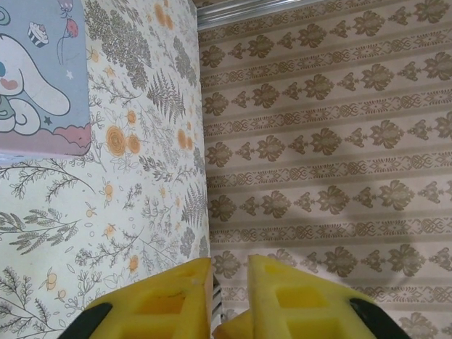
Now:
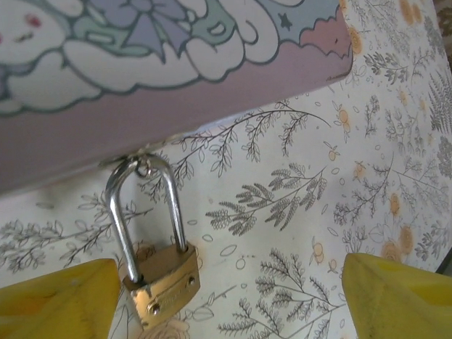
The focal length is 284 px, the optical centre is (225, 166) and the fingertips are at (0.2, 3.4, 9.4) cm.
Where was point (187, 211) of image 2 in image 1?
out of view
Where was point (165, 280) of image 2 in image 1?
out of view
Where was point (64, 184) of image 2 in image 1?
out of view
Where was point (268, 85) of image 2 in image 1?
[22, 145]
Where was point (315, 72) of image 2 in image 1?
[58, 148]
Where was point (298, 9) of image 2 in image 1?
[59, 117]
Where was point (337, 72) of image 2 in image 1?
[74, 152]
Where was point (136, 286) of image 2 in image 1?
out of view
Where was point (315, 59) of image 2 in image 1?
[61, 142]
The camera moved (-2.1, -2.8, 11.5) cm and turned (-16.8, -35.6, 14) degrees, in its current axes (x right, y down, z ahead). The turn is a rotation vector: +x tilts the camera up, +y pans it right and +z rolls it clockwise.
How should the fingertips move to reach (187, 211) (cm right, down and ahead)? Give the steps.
Match in image 1: out of view, so can't triangulate
Depth ≈ 14.0 cm
Right of the camera = (x − centre x) × depth ÷ focal length = (187 − 225) × 14.0 ÷ 284 = -1.9 cm
Down from the camera = (y − centre y) × depth ÷ focal length = (211 − 166) × 14.0 ÷ 284 = 2.2 cm
Offset = (right, down, depth) − fingertips = (-1.9, 2.2, 14.0) − (0.2, 3.4, 9.4) = (-2.1, -1.2, 4.6) cm
Would the fingertips close on that exact spot? no
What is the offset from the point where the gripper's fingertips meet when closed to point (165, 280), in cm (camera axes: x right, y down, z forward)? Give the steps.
Match in image 1: out of view, so can't triangulate
Depth ≈ 10.6 cm
Right of the camera = (x − centre x) × depth ÷ focal length = (165 − 225) × 10.6 ÷ 284 = -2.2 cm
Down from the camera = (y − centre y) × depth ÷ focal length = (280 − 166) × 10.6 ÷ 284 = 4.3 cm
Offset = (right, down, depth) − fingertips = (-2.2, 4.3, 10.6) − (0.2, 3.4, 9.4) = (-2.4, 0.9, 1.2) cm
Would the fingertips close on that exact spot? maybe
